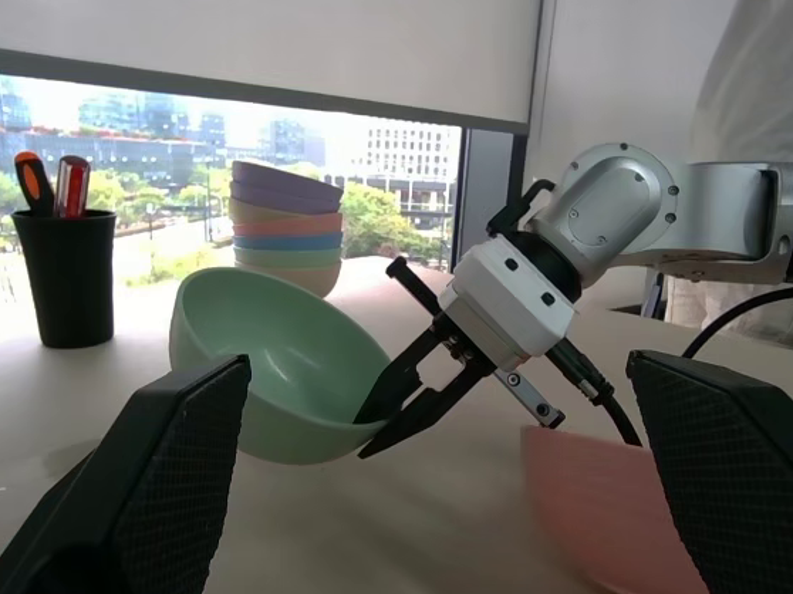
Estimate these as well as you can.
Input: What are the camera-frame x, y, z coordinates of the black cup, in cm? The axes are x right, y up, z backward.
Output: (-27.8, 4.5, -49.4)
